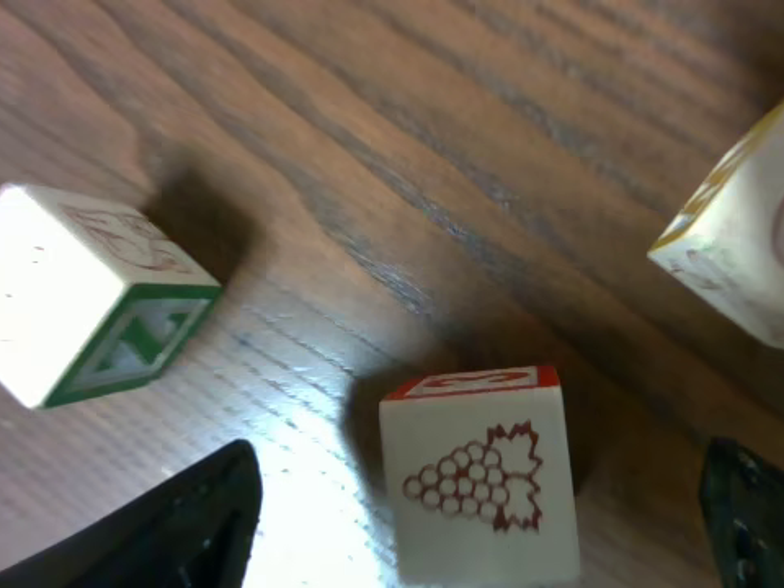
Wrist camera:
Question: As pictured, is the block @ (85, 296) to the left or the right of the gripper fingers?
Answer: Left.

Question: Retreating from the block @ (85, 296): gripper down or up in the image?
Answer: Down.

